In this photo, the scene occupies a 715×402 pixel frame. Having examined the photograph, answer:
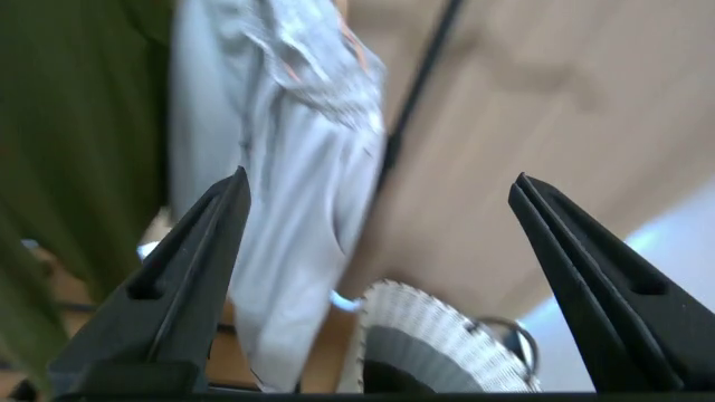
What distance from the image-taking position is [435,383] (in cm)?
95.1
